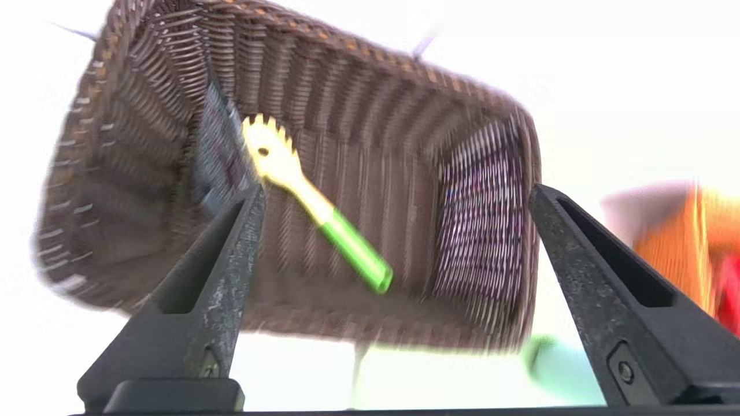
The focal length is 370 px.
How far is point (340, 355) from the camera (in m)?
0.310
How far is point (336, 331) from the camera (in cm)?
21.9
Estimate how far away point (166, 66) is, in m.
0.251
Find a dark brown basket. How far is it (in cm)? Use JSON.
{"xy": [417, 145], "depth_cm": 35.8}
